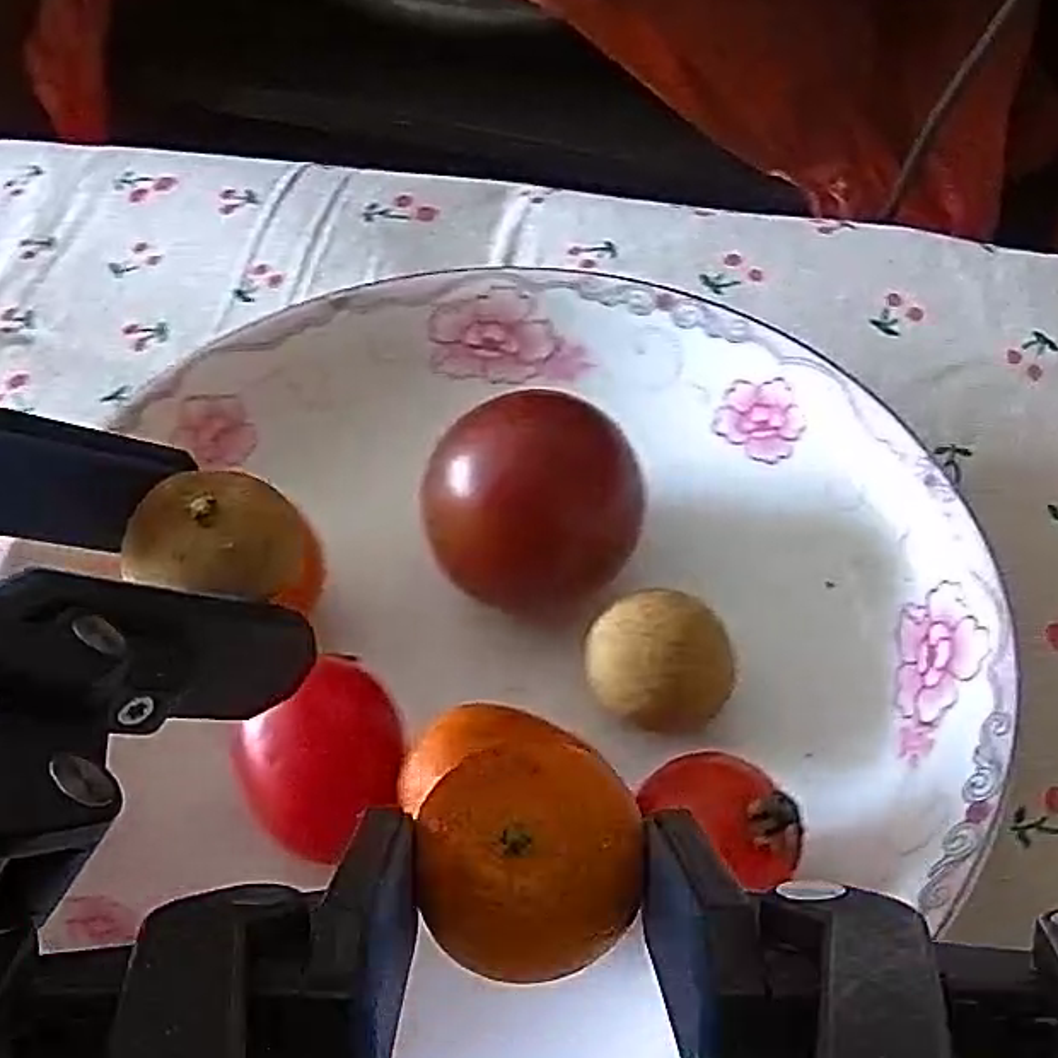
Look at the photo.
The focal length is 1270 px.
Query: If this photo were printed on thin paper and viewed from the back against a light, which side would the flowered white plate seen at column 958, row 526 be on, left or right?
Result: left
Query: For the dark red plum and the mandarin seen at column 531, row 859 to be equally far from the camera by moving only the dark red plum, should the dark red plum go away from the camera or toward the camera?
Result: toward the camera
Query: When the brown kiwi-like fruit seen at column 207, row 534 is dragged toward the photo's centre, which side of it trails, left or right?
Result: left
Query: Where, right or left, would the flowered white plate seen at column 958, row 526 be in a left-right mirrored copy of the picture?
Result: left
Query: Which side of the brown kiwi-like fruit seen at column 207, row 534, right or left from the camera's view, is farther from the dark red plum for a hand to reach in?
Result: left
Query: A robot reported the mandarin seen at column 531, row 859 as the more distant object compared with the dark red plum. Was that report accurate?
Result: no
